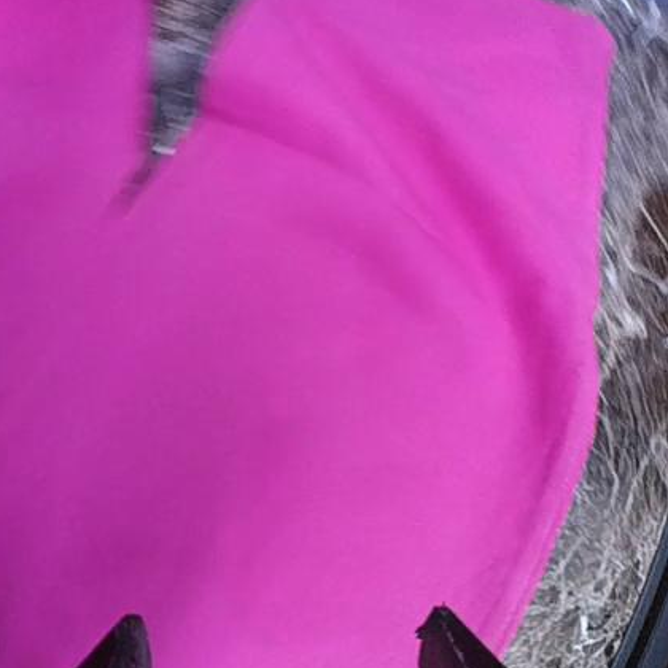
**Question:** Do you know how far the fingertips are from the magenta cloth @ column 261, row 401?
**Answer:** 0.113 m

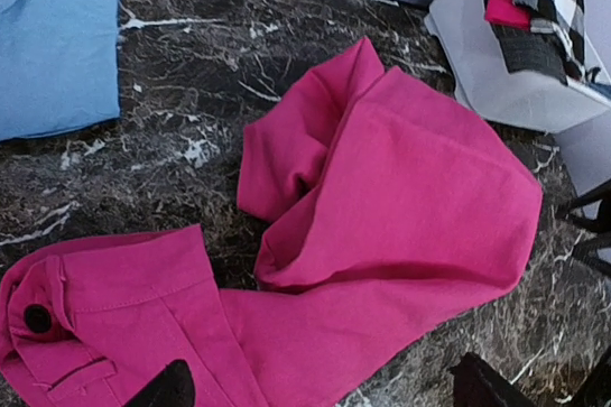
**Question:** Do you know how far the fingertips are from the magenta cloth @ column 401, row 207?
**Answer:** 0.240 m

